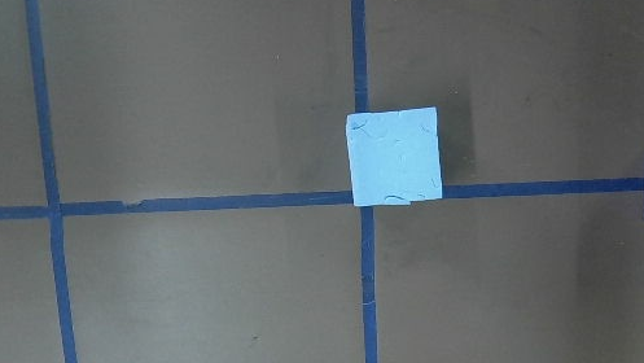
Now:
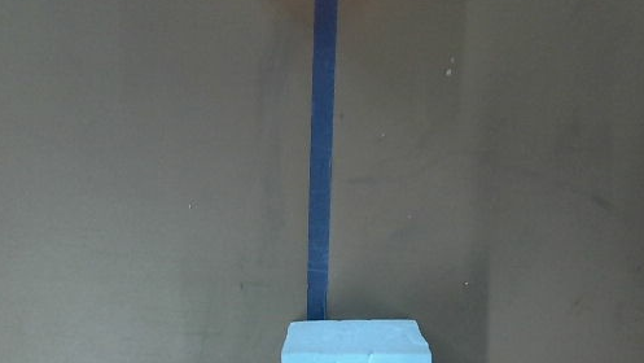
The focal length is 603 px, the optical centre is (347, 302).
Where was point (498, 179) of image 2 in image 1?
[469, 22]
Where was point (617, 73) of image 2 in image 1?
out of view
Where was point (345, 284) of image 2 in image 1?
[379, 100]
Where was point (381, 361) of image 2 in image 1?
[407, 114]
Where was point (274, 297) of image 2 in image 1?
[334, 112]
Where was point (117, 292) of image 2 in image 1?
[234, 118]
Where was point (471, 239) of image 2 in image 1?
[456, 62]
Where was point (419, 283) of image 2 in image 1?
[425, 94]
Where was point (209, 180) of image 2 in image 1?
[289, 39]
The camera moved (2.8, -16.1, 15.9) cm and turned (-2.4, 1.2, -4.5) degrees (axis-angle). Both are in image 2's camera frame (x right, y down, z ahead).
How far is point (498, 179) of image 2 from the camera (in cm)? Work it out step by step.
Same point in image 1: (469, 22)
Lens distortion: small
Corrected for the turn = (469, 22) rotated by (2.4, -1.2, 4.5) degrees = (481, 2)
Parallax in y = 2 − 179 = -177 px
Pixels from centre = 2 − 302 = -300 px
Depth = (focal length × move down − pixels from centre × move ahead) / parallax = (603 × (-16.1) − (-300) × 15.9) / (-177) = (-9708.3 − (-4770)) / (-177) = -4938.3 / (-177) = 27.9 cm
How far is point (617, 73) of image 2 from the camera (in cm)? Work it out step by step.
Same point in image 1: out of view, so can't triangulate
Estimated depth ≈ 26.6 cm
